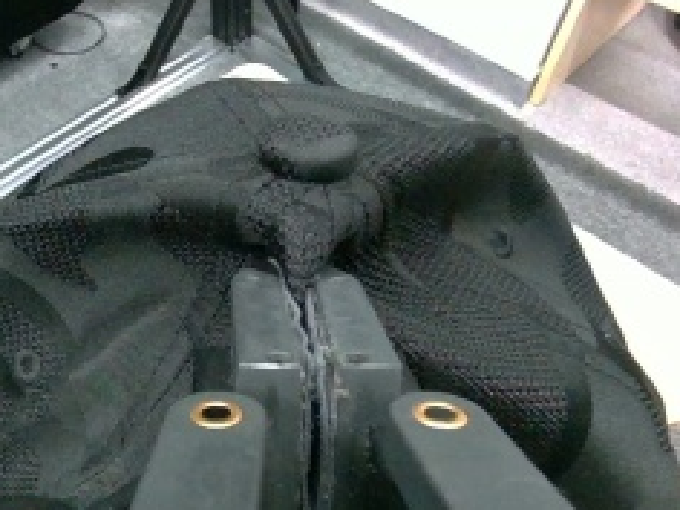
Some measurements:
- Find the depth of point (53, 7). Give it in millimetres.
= 1508
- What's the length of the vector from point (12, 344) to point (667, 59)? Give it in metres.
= 1.886
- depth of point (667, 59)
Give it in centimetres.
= 172.5
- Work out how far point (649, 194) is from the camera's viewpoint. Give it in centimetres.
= 144.7
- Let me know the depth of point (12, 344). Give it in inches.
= 5.3
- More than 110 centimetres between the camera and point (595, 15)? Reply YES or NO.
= YES
